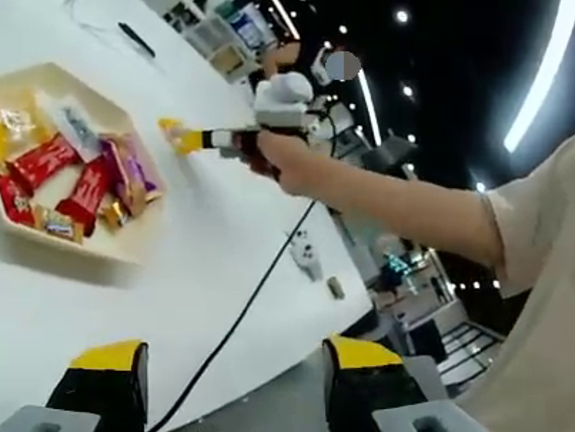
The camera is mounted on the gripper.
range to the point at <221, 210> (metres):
0.49
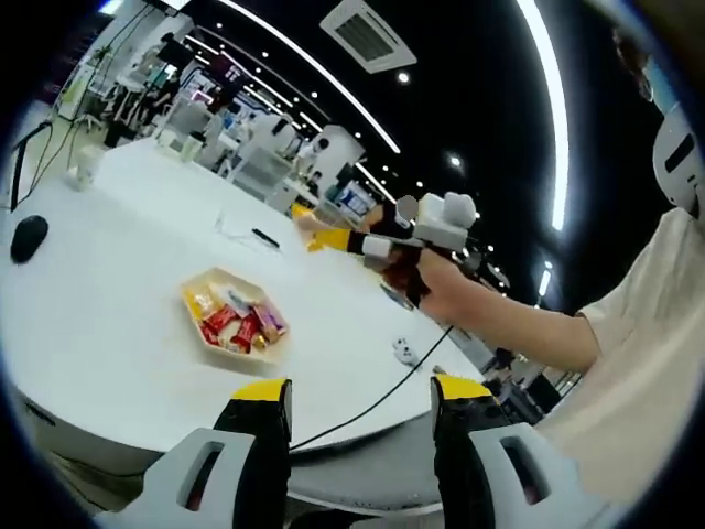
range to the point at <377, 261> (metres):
0.28
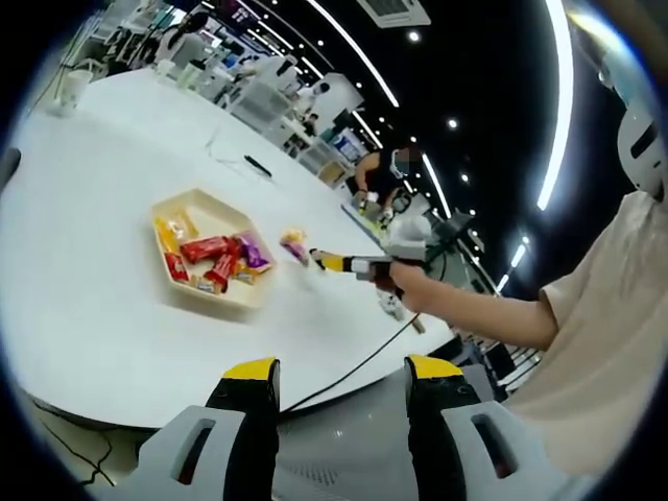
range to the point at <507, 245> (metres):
3.90
